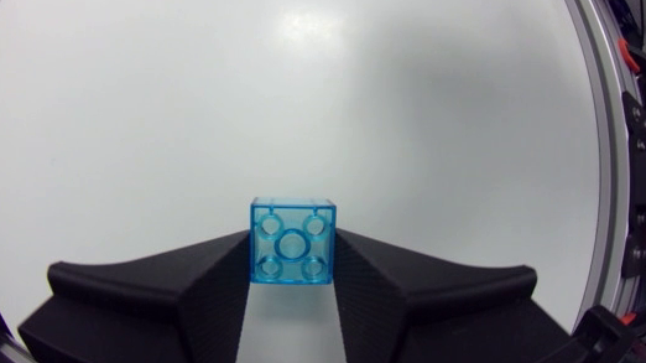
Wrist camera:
Operator: Do you think the translucent blue brick located at (292, 243) or the surface at (276, 182) is closer to the camera?
Robot: Should be the translucent blue brick located at (292, 243).
Operator: For this image, determine the depth of the surface at (229, 3). Answer in meters.
Robot: The depth is 0.154 m.
Operator: Tell me the distance from the camera to the surface at (390, 87). Answer in meters.
Robot: About 0.154 m.
Operator: Is the surface at (396, 149) nearer to the point the photo was taken from than the surface at (314, 262)?
Robot: no
Operator: depth from camera for the surface at (121, 48)
Answer in meters.
Robot: About 0.147 m from the camera.
